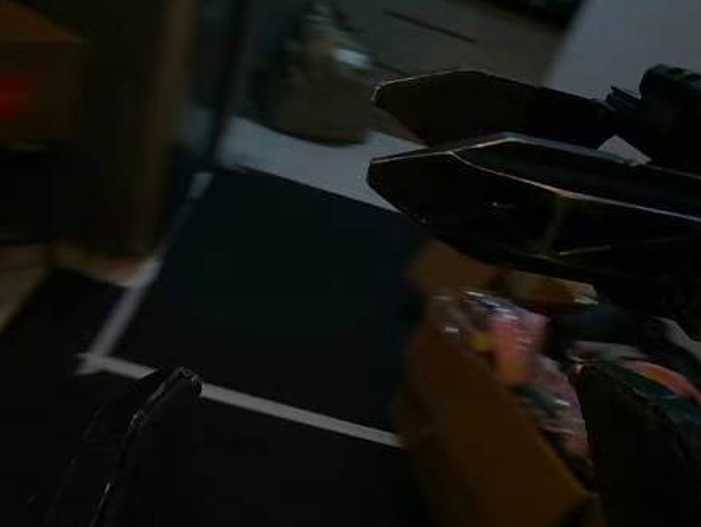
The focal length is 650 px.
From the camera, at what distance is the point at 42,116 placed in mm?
1052

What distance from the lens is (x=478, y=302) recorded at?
1.123 metres

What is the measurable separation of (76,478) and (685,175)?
133 millimetres

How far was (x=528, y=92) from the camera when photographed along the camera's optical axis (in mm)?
201

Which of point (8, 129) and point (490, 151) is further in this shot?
point (8, 129)

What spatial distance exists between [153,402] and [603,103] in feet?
0.567

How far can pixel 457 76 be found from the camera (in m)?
0.201

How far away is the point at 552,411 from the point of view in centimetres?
97.2

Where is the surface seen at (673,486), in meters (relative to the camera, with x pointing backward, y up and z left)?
(-0.078, -0.027, -0.040)

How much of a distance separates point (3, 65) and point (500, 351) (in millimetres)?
874

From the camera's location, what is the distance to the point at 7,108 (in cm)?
100.1

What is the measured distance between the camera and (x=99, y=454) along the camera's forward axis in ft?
0.252

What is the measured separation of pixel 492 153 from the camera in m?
0.132

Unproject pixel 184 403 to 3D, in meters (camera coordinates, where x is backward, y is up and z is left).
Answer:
(-0.097, -0.021, 0.025)

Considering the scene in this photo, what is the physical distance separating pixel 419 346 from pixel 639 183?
1.081 metres

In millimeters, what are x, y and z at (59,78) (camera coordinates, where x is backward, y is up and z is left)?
(-1044, 296, 467)

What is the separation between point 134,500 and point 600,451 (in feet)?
0.232

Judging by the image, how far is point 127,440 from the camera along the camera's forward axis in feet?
0.250

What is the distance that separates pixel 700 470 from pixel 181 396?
6.9 cm
